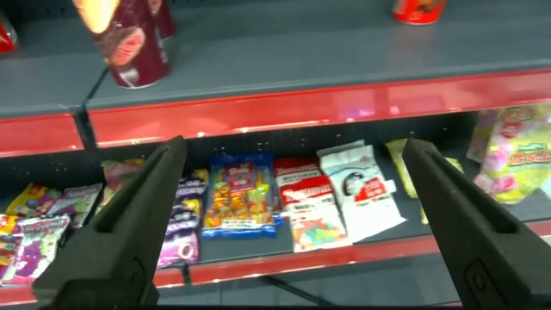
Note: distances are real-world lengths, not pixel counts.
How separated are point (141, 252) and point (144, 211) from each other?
0.012 m

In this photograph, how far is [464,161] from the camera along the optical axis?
2.519 feet

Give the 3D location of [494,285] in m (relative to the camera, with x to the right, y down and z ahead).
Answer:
(0.057, 0.033, 0.074)

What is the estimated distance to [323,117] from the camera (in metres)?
0.319

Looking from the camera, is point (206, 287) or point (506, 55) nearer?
point (506, 55)

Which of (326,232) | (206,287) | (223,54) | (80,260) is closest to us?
(80,260)

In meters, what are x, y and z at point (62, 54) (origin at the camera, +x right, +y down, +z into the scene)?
(-0.306, -0.152, 0.401)

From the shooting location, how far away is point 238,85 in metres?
0.316

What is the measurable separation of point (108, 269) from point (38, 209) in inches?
33.05

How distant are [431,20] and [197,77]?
1.154 ft

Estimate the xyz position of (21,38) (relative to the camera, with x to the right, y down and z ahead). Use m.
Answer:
(-0.403, -0.194, 0.445)

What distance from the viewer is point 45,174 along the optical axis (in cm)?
75.3

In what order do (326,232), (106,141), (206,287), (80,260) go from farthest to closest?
(206,287), (326,232), (106,141), (80,260)

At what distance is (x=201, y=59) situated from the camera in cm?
36.7

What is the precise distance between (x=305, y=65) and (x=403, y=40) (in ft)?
0.507

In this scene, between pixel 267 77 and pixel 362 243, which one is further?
pixel 362 243

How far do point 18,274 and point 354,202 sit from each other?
2.383ft

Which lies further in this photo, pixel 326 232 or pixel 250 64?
pixel 326 232

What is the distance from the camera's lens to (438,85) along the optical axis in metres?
0.319

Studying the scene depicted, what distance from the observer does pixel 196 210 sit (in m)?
0.671

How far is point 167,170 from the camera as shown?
106 mm

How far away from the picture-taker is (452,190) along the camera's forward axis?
94 millimetres

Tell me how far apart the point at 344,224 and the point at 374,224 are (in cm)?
6.7
